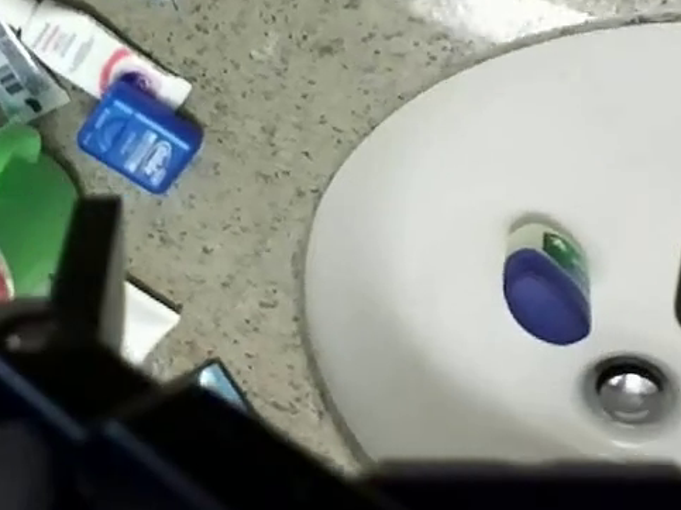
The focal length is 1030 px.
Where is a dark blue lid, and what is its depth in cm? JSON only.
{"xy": [551, 310], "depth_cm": 45.2}
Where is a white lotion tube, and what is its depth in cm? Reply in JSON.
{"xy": [81, 50], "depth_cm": 48.9}
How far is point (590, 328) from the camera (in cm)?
46.2
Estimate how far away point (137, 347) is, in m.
0.558
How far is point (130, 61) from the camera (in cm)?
48.9
